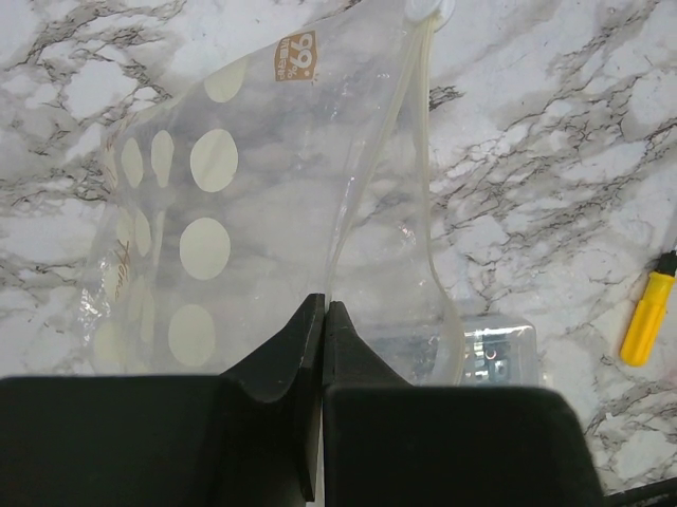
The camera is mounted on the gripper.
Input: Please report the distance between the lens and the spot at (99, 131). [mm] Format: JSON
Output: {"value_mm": 330}
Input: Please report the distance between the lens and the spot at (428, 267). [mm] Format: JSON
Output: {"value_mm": 348}
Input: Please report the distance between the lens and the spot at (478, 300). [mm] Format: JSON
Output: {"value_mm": 351}
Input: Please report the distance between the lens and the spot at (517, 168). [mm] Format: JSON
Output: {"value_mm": 344}
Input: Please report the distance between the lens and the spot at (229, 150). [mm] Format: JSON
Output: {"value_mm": 345}
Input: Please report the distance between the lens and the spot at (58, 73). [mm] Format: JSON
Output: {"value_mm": 325}
